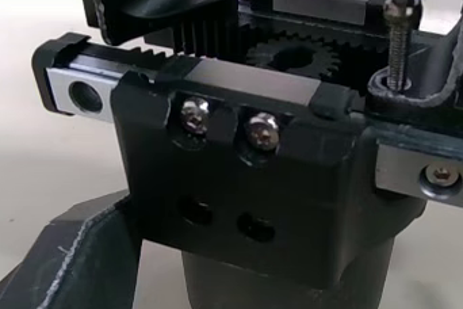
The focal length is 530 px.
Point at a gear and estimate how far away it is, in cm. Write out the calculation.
Location: (297, 56)
Edges: (252, 47), (338, 64)
Size in pixels = √((338 - 252)² + (64 - 47)²) = 88 px
True size ≈ 1.7 cm
Distance = focal length × true size / size in pixels = 530 × 1.7 / 88 = 10.2 cm
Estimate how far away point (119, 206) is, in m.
0.084
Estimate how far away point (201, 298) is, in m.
0.111
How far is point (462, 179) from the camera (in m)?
0.076
